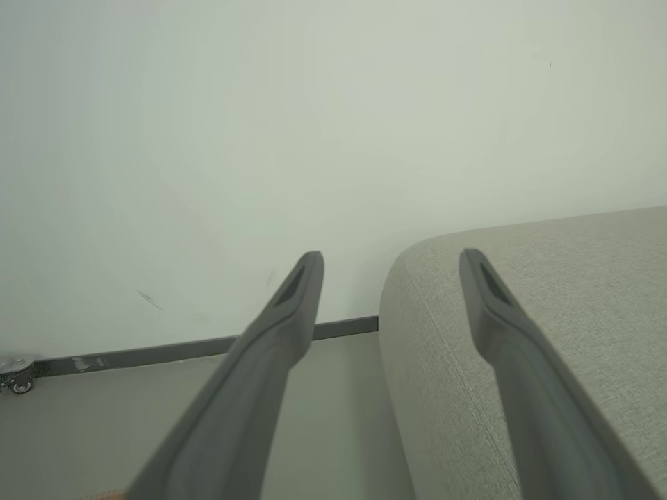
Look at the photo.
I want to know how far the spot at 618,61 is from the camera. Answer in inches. Looks like 23.7 inches.
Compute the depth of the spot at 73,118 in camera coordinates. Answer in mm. Roughly 657 millimetres from the viewpoint.
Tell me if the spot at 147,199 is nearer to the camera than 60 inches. yes
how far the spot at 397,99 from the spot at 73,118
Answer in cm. It's about 57.6 centimetres.
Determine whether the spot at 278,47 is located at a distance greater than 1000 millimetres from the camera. no
